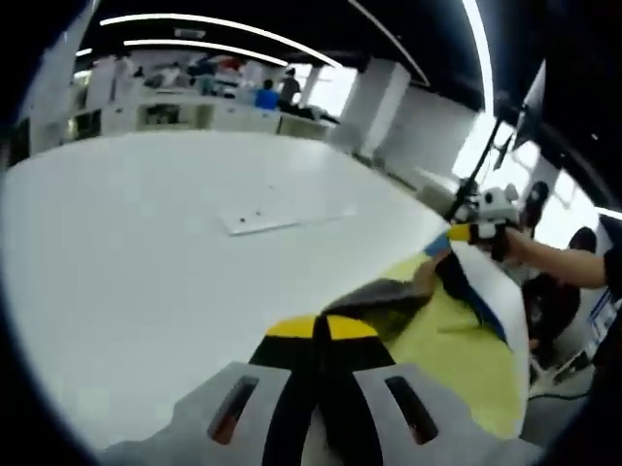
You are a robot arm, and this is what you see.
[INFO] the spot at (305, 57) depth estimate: 452.6 cm
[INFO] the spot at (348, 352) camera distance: 7.0 cm
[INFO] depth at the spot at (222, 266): 20.5 cm
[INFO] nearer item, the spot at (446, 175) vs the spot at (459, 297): The spot at (459, 297)
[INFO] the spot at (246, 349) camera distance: 14.3 cm
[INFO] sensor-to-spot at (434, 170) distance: 391.0 cm
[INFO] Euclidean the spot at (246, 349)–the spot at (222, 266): 9.7 cm
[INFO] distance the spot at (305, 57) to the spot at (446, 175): 504.3 cm
